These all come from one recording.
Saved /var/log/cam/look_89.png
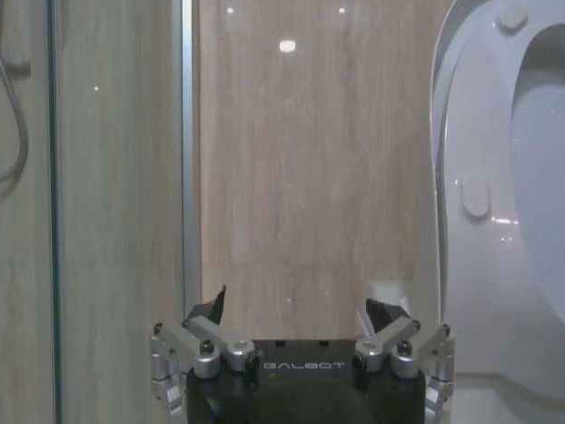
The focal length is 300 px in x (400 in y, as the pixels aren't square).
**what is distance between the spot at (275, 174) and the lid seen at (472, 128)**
39.5 centimetres

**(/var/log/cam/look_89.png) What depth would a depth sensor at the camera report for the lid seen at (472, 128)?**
36.7 centimetres

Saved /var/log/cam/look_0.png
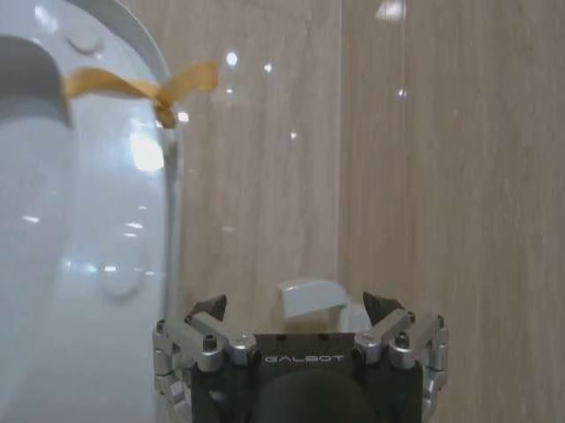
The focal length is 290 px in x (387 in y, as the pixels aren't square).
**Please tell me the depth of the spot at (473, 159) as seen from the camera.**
32.5 centimetres

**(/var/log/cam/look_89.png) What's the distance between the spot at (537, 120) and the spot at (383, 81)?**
31.5 centimetres

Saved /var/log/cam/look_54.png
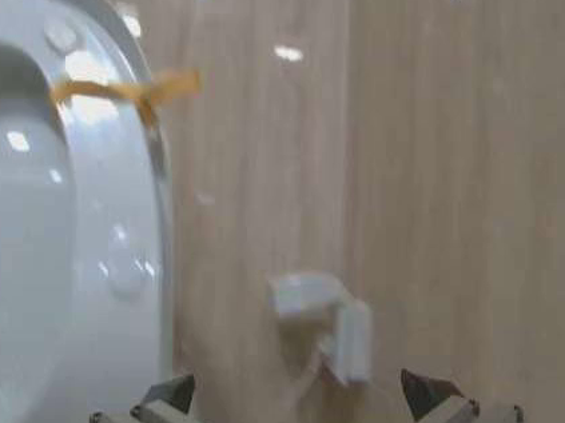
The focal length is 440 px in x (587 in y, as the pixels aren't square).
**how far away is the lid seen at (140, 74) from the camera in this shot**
46.6 centimetres

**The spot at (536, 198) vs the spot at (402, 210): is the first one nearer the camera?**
yes

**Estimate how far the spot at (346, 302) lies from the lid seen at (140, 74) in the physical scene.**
37.3 centimetres

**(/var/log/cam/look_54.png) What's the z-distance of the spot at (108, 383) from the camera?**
37.0 centimetres

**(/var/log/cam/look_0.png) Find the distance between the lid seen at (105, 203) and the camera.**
24.1 centimetres

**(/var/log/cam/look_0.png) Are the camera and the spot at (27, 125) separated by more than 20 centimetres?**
yes

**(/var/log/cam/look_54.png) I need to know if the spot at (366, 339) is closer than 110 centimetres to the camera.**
yes

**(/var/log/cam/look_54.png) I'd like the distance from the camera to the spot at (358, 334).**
64.1 centimetres

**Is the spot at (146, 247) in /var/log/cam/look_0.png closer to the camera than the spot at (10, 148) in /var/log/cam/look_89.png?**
yes

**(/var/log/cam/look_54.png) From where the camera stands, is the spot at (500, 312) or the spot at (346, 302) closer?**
the spot at (500, 312)

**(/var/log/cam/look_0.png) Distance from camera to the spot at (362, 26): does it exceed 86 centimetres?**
no

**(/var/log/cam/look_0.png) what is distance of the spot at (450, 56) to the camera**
36.5 centimetres

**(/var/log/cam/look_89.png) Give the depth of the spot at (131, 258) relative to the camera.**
61.2 centimetres

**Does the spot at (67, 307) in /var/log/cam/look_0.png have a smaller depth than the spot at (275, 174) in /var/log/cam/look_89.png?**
yes

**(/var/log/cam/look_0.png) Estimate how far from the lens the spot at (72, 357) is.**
20.2 centimetres

